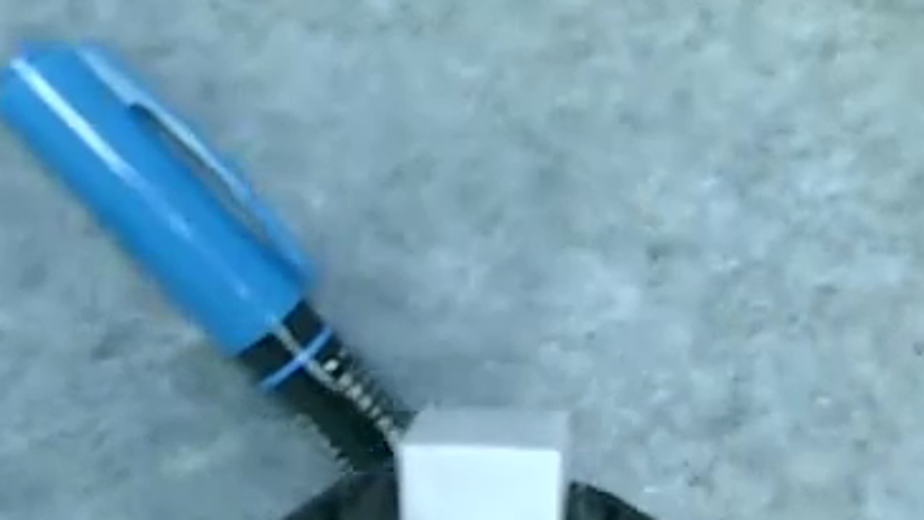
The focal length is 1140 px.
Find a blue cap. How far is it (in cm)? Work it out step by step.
Location: (178, 206)
Opposite edges: (28, 47), (282, 316)
Apparent size = √((282 - 28)² + (316 - 47)²) = 370 px
Real size ≈ 4.1 cm
Depth = focal length × real size / apparent size = 1140 × 4.1 / 370 = 12.6 cm
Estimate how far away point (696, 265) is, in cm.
14.0
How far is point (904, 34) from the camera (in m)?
0.130
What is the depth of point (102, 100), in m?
0.128
